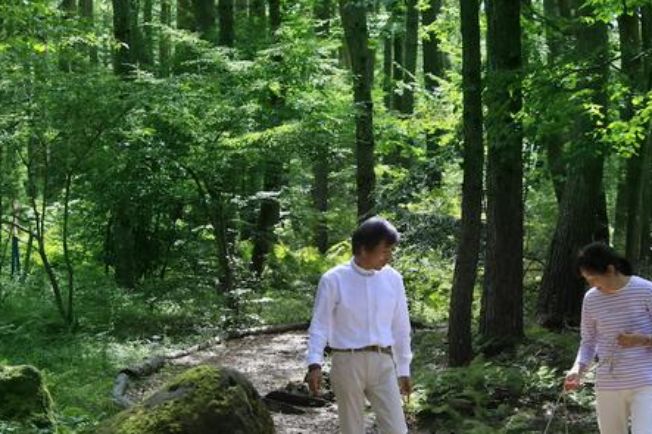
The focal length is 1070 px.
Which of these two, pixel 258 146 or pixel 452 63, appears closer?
pixel 258 146

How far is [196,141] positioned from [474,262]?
25.4ft

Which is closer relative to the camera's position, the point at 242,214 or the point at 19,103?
the point at 19,103

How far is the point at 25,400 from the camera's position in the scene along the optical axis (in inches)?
369

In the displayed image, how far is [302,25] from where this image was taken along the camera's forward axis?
2449cm

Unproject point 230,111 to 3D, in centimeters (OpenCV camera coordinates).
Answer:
(-182, -202, 2068)

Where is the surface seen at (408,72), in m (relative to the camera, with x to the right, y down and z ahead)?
(2.16, -3.77, 28.13)

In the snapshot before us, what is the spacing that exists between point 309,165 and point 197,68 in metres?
4.23

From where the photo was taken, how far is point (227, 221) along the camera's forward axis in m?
23.5

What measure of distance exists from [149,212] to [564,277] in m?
9.58

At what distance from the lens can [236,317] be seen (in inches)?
818

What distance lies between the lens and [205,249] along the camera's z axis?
2353cm

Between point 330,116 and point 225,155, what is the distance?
7.66 feet

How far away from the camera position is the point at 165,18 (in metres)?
43.2

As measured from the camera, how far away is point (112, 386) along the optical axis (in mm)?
13651

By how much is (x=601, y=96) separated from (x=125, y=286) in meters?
11.1

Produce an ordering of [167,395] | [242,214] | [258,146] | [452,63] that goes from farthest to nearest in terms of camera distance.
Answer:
[452,63], [242,214], [258,146], [167,395]

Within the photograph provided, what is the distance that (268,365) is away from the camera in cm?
1679

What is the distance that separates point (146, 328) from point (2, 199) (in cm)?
375

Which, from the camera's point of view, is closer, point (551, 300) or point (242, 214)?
point (551, 300)

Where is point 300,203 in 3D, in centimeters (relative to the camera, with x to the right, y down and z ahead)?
(-56, -30, 2446)

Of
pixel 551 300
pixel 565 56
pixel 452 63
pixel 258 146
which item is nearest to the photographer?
pixel 565 56

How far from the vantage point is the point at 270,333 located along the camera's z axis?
2003cm
